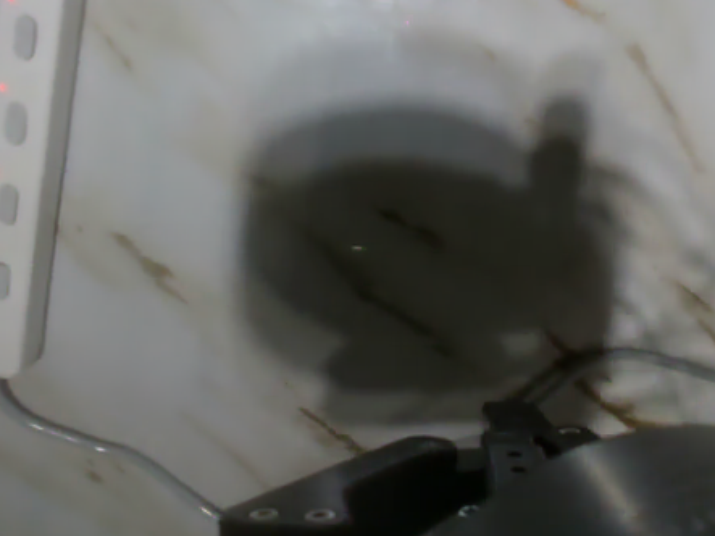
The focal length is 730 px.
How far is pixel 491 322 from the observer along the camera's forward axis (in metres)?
0.43

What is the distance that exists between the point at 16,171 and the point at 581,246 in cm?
30.7

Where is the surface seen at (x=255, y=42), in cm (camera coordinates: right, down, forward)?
(-5.3, -11.8, 38.5)

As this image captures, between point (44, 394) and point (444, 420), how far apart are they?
24.4 cm

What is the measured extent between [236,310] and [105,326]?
77 mm

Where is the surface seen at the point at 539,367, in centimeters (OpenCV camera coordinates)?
(11.2, 6.1, 44.4)

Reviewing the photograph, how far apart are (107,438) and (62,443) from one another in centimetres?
2.8

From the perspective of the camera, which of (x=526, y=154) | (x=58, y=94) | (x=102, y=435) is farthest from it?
(x=102, y=435)

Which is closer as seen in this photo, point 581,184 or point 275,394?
point 581,184

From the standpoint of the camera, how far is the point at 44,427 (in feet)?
1.50

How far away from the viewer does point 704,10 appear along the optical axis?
0.38 meters

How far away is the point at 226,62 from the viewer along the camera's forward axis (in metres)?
0.39

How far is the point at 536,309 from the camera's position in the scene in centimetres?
43.1

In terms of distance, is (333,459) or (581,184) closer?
(581,184)

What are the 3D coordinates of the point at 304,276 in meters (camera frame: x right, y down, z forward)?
(-0.031, 0.005, 0.426)

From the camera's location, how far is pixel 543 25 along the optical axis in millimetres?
380

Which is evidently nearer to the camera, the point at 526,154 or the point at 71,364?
the point at 526,154

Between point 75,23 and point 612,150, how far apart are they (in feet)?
0.95

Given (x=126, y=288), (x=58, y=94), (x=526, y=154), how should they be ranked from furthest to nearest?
(x=126, y=288) > (x=526, y=154) > (x=58, y=94)

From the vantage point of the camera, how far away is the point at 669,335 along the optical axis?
43.6 cm

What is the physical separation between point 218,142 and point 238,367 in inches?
5.33

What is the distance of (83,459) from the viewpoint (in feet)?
1.53

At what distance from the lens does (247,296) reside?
430 mm
